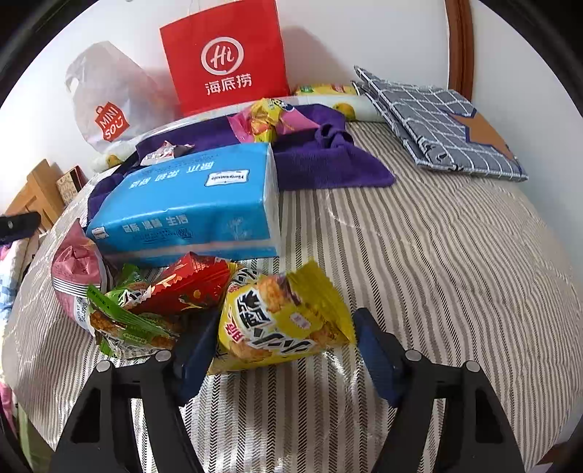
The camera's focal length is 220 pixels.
If a depth cutoff kept only the closer of the smooth blue tissue pack and the grey checked pillowcase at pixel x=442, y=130, would the smooth blue tissue pack be cut out?
no

If a divider were set up midway between the crinkly yellow packet at pixel x=280, y=317 and the grey checked pillowcase, which compartment would the crinkly yellow packet at pixel x=280, y=317 end up in, from the camera's view: right or left?
left

If a robot asked for the leftmost of the crinkly yellow packet at pixel x=280, y=317 and the grey checked pillowcase picked the crinkly yellow packet at pixel x=280, y=317, did it make a mistake?
no

Which of the grey checked pillowcase or the crinkly yellow packet at pixel x=280, y=317 could the wrist camera touch with a longer straight move?
the grey checked pillowcase

If the image is revealed gradually from the bottom up, which of the grey checked pillowcase or the smooth blue tissue pack appears last?
the grey checked pillowcase

After a quarter turn clockwise of the image, which of the smooth blue tissue pack or the grey checked pillowcase lies closer to the right edge?
the grey checked pillowcase

